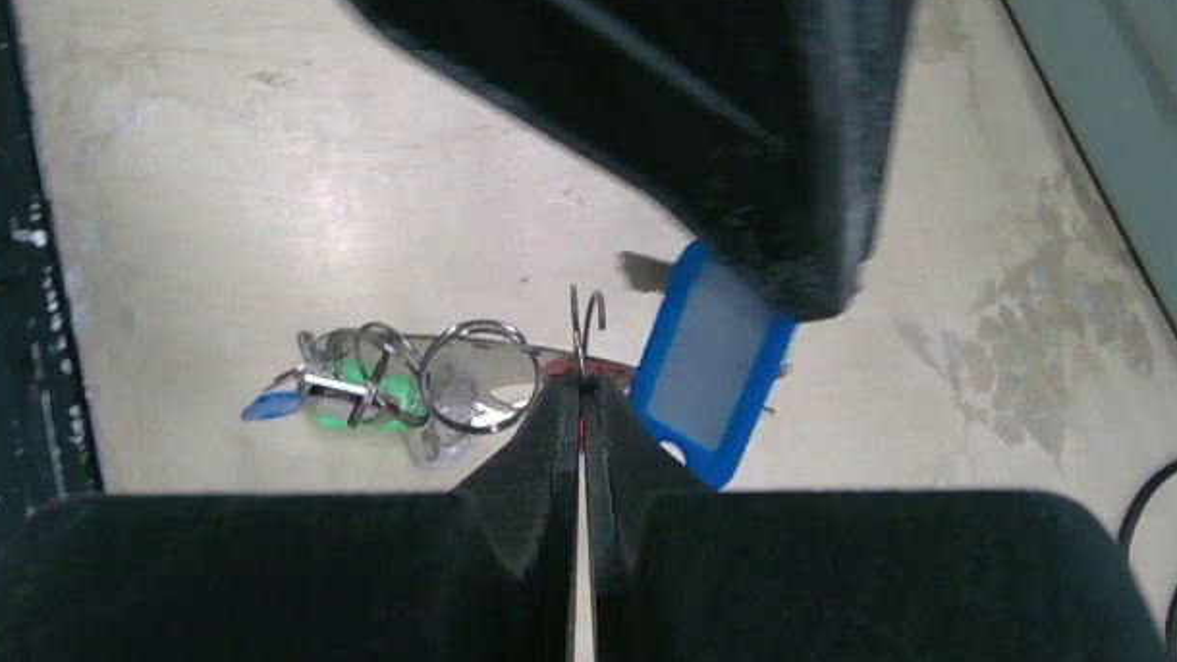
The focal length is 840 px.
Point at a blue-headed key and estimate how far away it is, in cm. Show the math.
Position in the image: (707, 369)
Edges: (648, 339), (768, 393)
Span in the image = √((768 − 648)² + (393 − 339)²) = 132 px
True span ≈ 2.1 cm
Depth = focal length × true span / span in the image = 840 × 2.1 / 132 = 13.4 cm
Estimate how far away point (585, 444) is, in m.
0.12
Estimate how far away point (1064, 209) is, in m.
0.49
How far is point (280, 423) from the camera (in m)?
0.34
